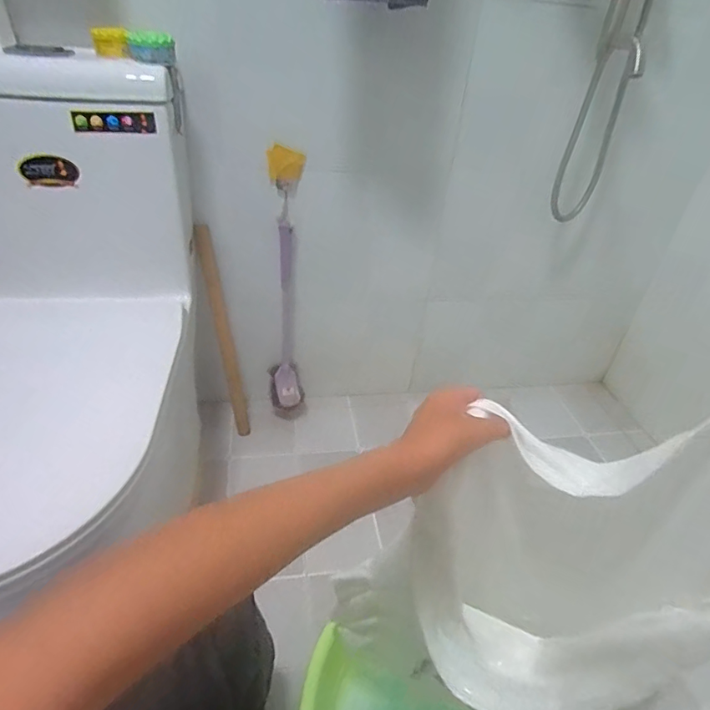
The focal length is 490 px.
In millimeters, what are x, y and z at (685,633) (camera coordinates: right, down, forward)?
(206, 174, 303)

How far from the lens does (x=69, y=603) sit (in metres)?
0.183

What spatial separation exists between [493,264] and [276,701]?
0.945 meters

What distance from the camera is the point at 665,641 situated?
314 mm

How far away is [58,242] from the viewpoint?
0.813 meters

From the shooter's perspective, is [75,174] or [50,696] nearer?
[50,696]

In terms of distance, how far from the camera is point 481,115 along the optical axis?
929 millimetres

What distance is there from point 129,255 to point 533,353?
3.307 ft

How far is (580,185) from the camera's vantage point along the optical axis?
1.020 metres

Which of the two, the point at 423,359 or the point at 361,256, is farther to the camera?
the point at 423,359

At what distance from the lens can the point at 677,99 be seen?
3.243 ft

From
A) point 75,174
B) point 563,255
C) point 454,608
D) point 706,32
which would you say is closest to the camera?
point 454,608

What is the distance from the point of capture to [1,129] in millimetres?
667

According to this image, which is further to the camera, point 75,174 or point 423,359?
point 423,359

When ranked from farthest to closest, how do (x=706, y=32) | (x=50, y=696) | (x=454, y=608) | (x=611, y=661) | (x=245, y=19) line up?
(x=706, y=32) → (x=245, y=19) → (x=454, y=608) → (x=611, y=661) → (x=50, y=696)

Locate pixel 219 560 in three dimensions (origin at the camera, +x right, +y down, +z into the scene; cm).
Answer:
(-6.2, 9.5, 22.3)

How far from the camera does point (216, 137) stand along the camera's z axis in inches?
34.79

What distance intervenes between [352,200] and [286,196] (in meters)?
0.142

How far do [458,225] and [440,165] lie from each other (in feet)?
0.463

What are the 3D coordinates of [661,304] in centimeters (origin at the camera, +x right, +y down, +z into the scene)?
(74.6, -12.3, 118.1)

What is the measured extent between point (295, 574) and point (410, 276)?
667 mm

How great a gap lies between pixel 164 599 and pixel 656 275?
1327mm

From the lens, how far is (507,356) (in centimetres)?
129.8
